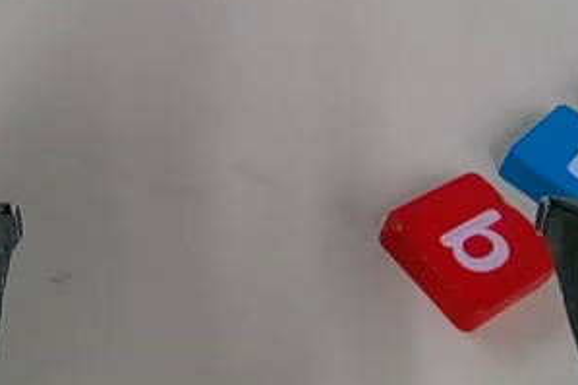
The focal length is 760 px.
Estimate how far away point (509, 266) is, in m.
0.183
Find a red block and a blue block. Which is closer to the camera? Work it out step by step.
Red block: pixel (461, 242), depth ≈ 18.7 cm
Blue block: pixel (569, 155), depth ≈ 21.1 cm
Depths: 18.7 < 21.1
Closer to the camera: red block
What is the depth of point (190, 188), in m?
0.204
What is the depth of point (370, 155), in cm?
21.9
